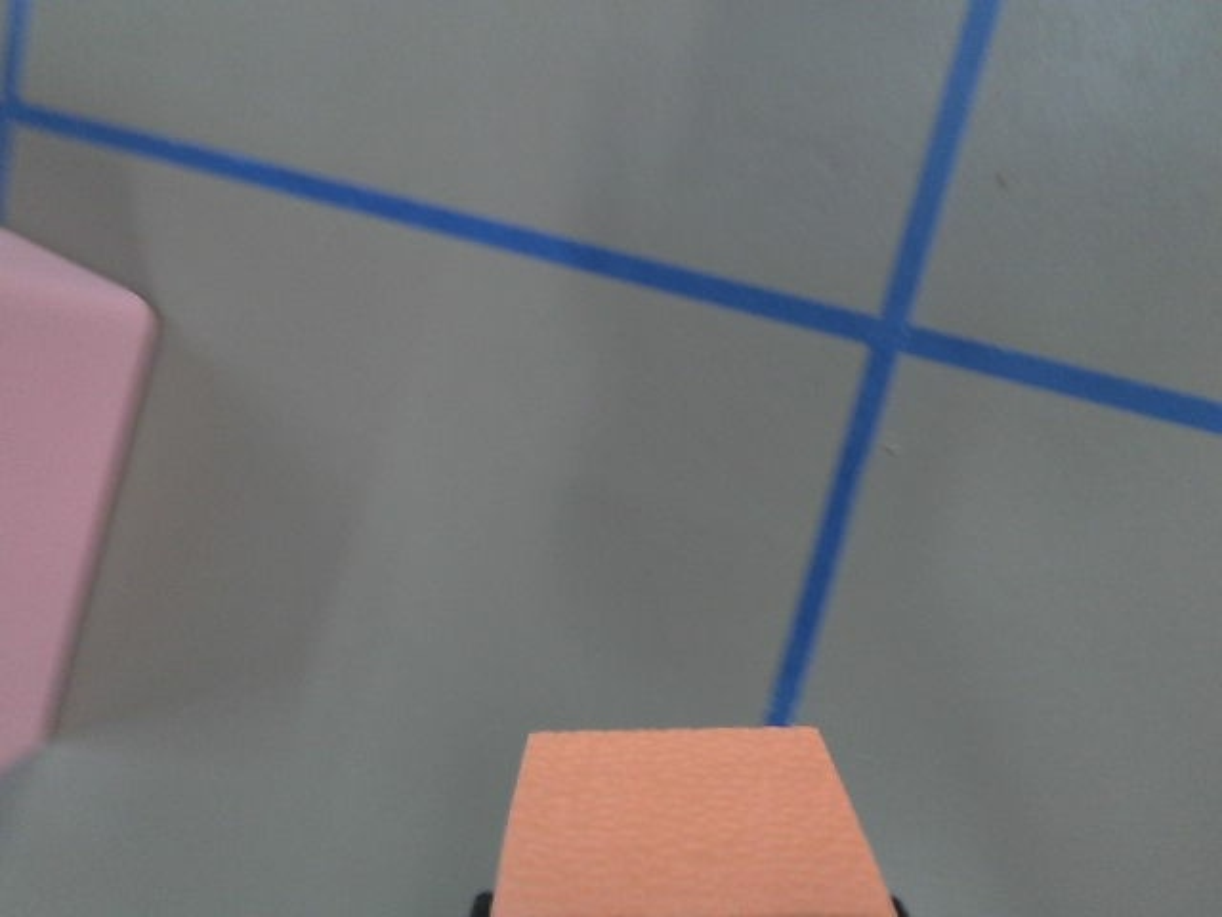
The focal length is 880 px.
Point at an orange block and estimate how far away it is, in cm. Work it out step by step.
Location: (655, 822)
Edges: (508, 822), (858, 822)
Size in the image = 858 - 508 = 350 px
Physical size ≈ 5.5 cm
Depth = focal length × physical size / size in the image = 880 × 5.5 / 350 = 13.8 cm
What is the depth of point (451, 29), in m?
0.339
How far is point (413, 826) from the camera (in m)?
0.372
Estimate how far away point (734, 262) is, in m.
0.319
